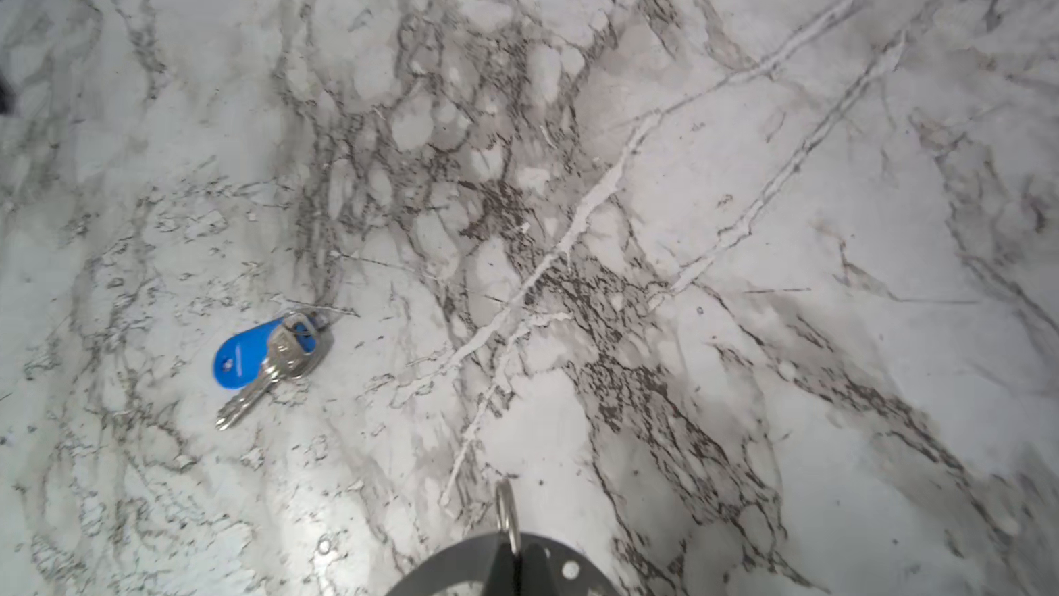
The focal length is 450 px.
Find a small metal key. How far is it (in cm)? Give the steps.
Location: (288, 363)
Endpoints: (216, 421), (314, 328)
Apparent size = √((314 - 216)² + (421 - 328)²) = 135 px
Actual size ≈ 5.4 cm
Depth = focal length · actual size / apparent size = 450 · 5.4 / 135 = 18.0 cm
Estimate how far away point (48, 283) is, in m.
0.235
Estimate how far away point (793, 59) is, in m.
0.189
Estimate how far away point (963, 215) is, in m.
0.156
